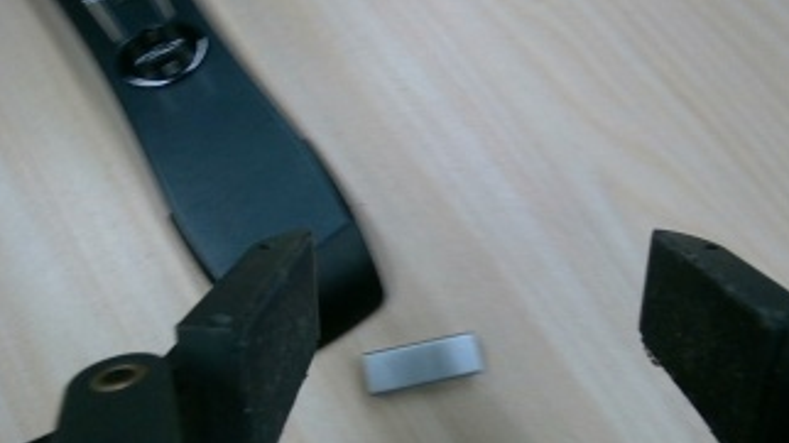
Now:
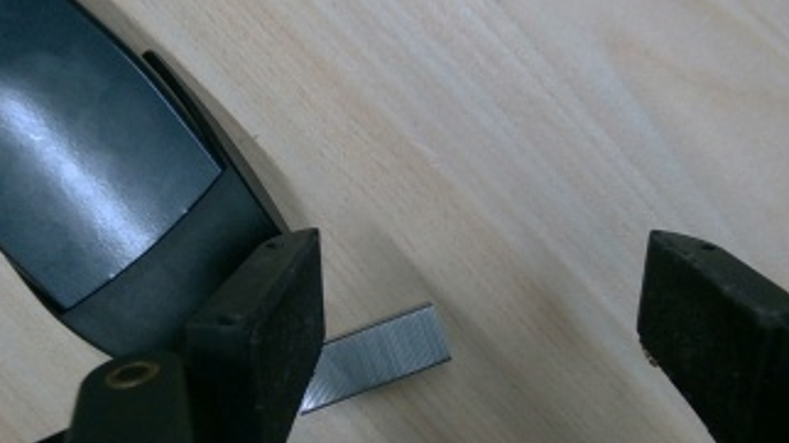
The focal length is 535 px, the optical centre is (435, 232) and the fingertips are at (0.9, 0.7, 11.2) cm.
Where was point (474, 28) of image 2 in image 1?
[518, 159]
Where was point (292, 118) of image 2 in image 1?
[390, 196]
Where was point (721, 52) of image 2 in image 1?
[676, 199]
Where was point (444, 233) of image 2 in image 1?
[482, 289]
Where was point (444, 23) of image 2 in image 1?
[499, 153]
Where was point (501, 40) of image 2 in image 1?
[534, 169]
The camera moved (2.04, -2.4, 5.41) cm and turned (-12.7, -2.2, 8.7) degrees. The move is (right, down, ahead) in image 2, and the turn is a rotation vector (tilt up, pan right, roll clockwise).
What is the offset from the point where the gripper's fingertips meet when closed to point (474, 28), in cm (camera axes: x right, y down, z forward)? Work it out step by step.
Same point in image 1: (518, 159)
Lens distortion: small
Without the rotation = (518, 159) rotated by (12.7, 2.2, -8.7) degrees = (523, 17)
Parallax in x = 523 − 474 = 49 px
Pixels from centre = 523 − 435 = 88 px
Depth = (focal length × move right − pixels from centre × move ahead) ÷ parallax = (535 × 2.04 − 88 × 5.41) ÷ 49 = (1091.4 − 476.08) ÷ 49 = 615.32 ÷ 49 = 12.6 cm
Right of the camera = (x − centre x) × depth ÷ focal length = (474 − 435) × 12.6 ÷ 535 = 0.9 cm
Down from the camera = (y − centre y) × depth ÷ focal length = (28 − 232) × 12.6 ÷ 535 = -4.8 cm
Offset = (right, down, depth) − fingertips = (0.9, -4.8, 12.6) − (0.9, 0.7, 11.2) = (0.0, -5.5, 1.4) cm
Would closing now pinch that exact spot? no
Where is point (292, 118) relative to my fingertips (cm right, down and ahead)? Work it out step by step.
Same point in image 1: (390, 196)
Lens distortion: small
Without the rotation = (390, 196) rotated by (12.7, 2.2, -8.7) degrees = (395, 80)
Parallax in x = 395 − 292 = 103 px
Pixels from centre = 395 − 435 = -40 px
Depth = (focal length × move right − pixels from centre × move ahead) ÷ parallax = (535 × 2.04 − (-40) × 5.41) ÷ 103 = (1091.4 − (-216.4)) ÷ 103 = 1307.8 ÷ 103 = 12.7 cm
Right of the camera = (x − centre x) × depth ÷ focal length = (292 − 435) × 12.7 ÷ 535 = -3.4 cm
Down from the camera = (y − centre y) × depth ÷ focal length = (118 − 232) × 12.7 ÷ 535 = -2.7 cm
Offset = (right, down, depth) − fingertips = (-3.4, -2.7, 12.7) − (0.9, 0.7, 11.2) = (-4.3, -3.4, 1.5) cm
Would closing now pinch that exact spot? no
